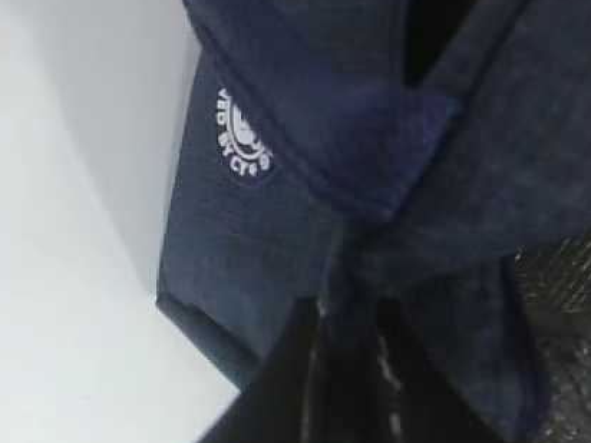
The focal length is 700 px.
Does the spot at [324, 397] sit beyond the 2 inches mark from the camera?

yes

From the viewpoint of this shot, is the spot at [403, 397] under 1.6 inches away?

no

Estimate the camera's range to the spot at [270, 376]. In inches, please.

approximately 3.6 inches

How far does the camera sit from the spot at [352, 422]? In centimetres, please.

approximately 10.3 centimetres

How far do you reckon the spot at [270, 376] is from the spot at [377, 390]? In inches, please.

approximately 0.5 inches

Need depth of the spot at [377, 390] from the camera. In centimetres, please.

approximately 8.9 centimetres

